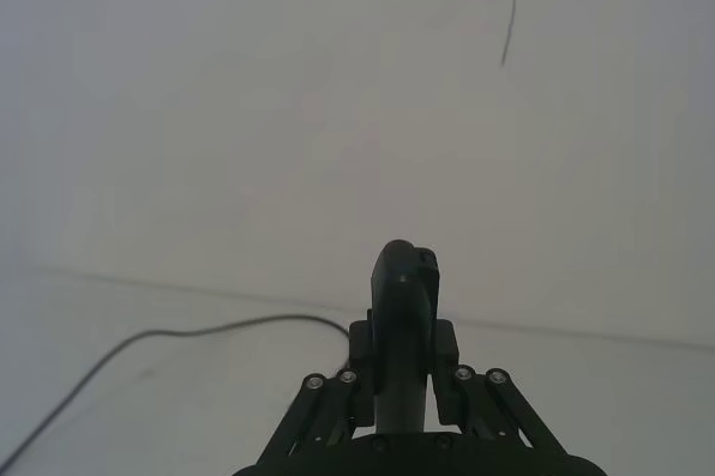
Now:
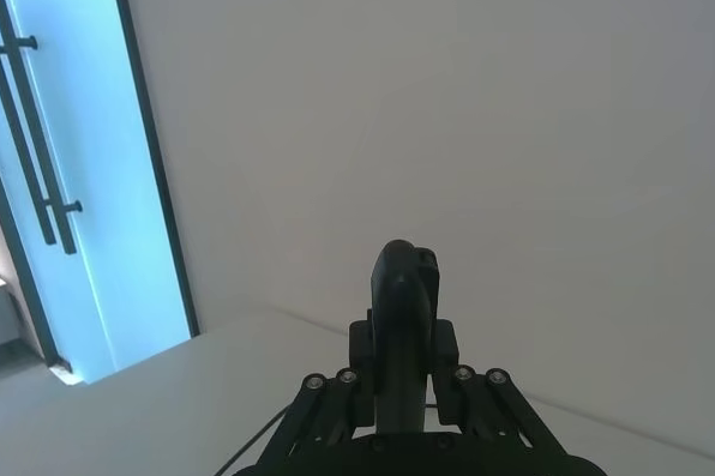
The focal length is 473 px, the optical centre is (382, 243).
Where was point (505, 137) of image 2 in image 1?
[273, 60]
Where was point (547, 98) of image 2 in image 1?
[305, 23]
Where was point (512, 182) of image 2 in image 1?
[283, 103]
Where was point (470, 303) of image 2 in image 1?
[259, 225]
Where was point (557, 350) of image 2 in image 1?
[336, 255]
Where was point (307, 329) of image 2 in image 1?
[94, 278]
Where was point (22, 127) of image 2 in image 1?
out of view
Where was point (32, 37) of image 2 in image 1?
out of view
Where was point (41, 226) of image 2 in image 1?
out of view
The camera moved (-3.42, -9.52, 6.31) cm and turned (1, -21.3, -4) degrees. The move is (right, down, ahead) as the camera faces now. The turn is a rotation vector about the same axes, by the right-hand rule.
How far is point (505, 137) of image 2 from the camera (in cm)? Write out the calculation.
Match in image 1: (273, 60)
Lens distortion: small
With the camera's turn undone = (273, 60) rotated by (-1, 21.3, 4) degrees = (464, 70)
Disparity in y = 70 - 137 = -67 px
Pixels from centre = 70 - 243 = -173 px
Depth = (focal length × move down - pixels from centre × move ahead) / disparity = (473 × (-9.52) - (-173) × 6.31) / (-67) = (-4502.96 - (-1091.63)) / (-67) = -3411.33 / (-67) = 50.9 cm
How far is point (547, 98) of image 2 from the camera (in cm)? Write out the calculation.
Match in image 1: (305, 23)
Lens distortion: small
With the camera's turn undone = (305, 23) rotated by (-1, 21.3, 4) degrees = (498, 31)
Disparity in y = 31 - 98 = -67 px
Pixels from centre = 31 - 243 = -212 px
Depth = (focal length × move down - pixels from centre × move ahead) / disparity = (473 × (-9.52) - (-212) × 6.31) / (-67) = (-4502.96 - (-1337.72)) / (-67) = -3165.24 / (-67) = 47.2 cm
